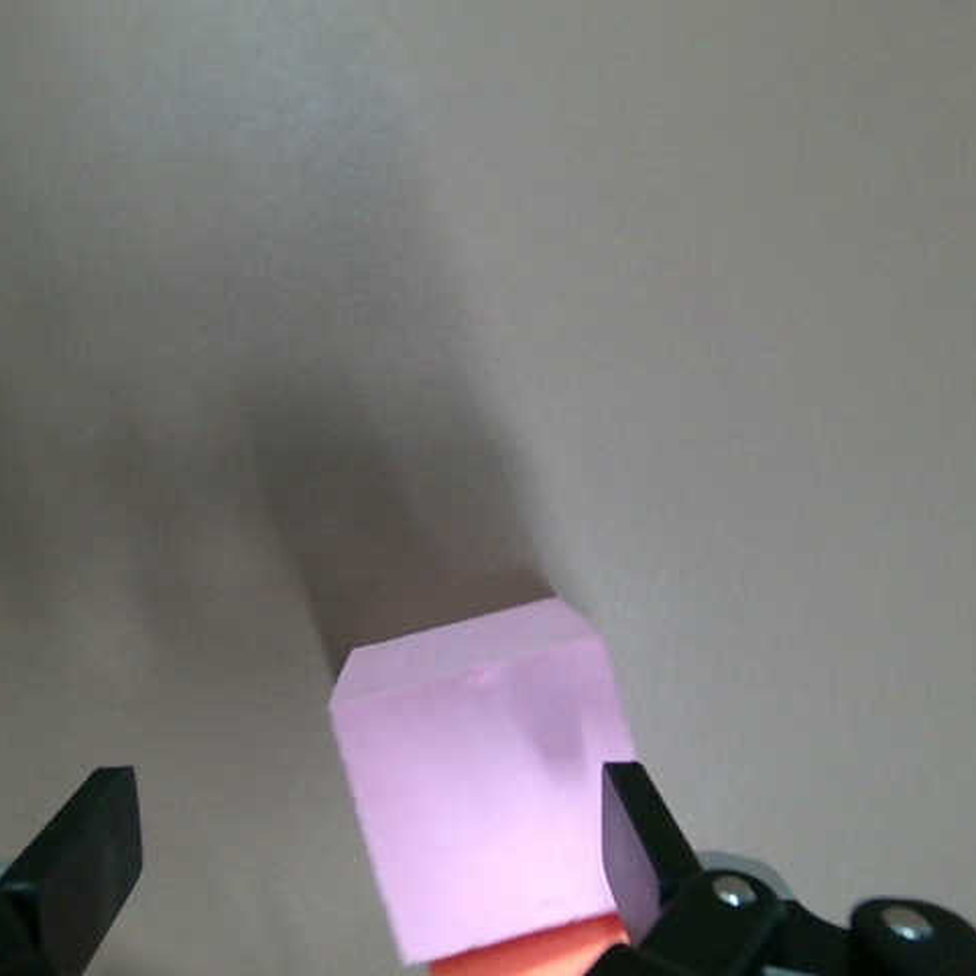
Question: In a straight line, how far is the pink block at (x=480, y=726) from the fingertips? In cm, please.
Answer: About 2.5 centimeters

